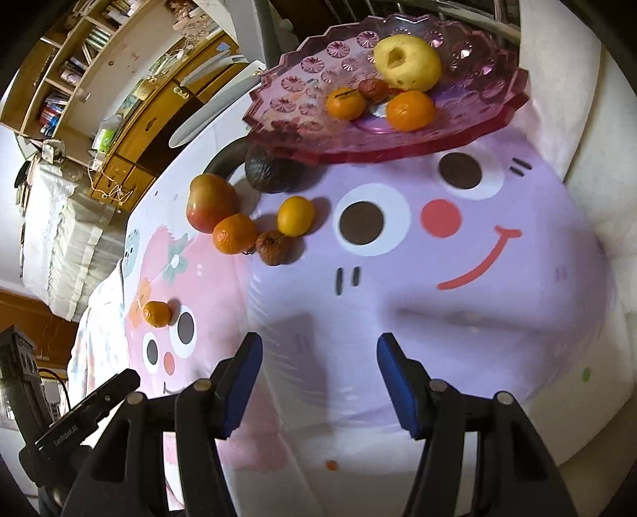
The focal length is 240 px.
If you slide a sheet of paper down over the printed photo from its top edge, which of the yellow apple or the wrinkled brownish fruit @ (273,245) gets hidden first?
the yellow apple
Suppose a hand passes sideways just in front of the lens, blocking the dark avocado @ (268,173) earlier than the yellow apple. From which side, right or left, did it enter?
left
